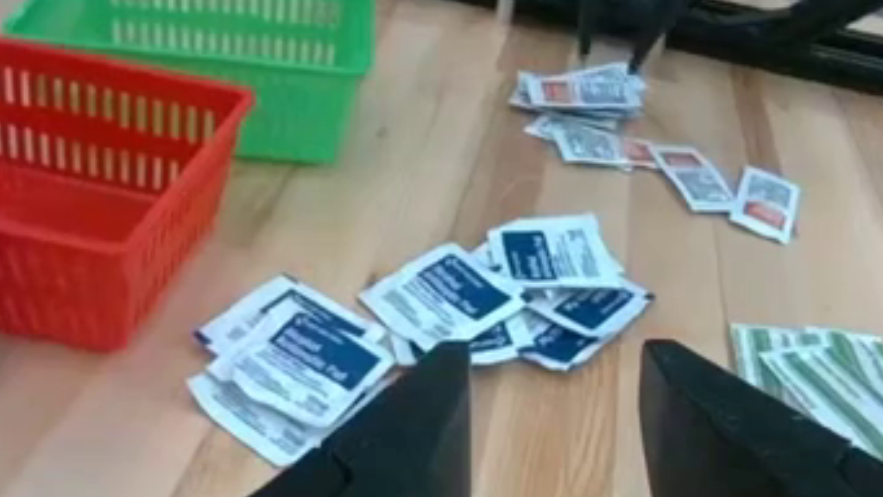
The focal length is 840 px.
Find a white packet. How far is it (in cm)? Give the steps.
Pixel: (770, 195)
Edge pixels: (738, 195), (797, 215)
Apparent span = √((797 - 738)² + (215 - 195)²) = 62 px
Real span ≈ 3.2 cm
Distance = focal length · real span / apparent span = 840 · 3.2 / 62 = 43.4 cm
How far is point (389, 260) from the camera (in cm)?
35.4
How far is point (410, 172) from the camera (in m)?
0.411
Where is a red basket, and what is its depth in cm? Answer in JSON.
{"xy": [50, 148], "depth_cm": 35.2}
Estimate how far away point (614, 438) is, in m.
0.295
